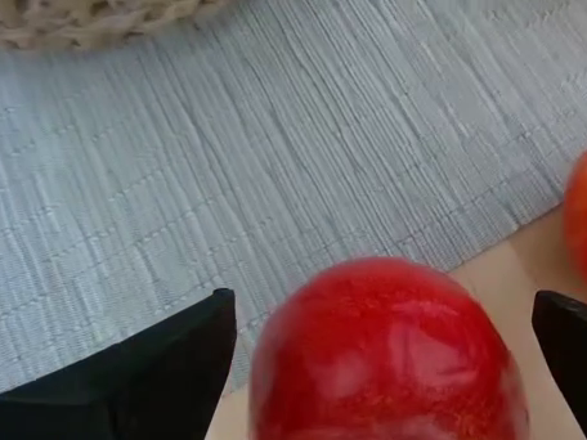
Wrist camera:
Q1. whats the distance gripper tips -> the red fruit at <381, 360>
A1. Approximately 28 mm.

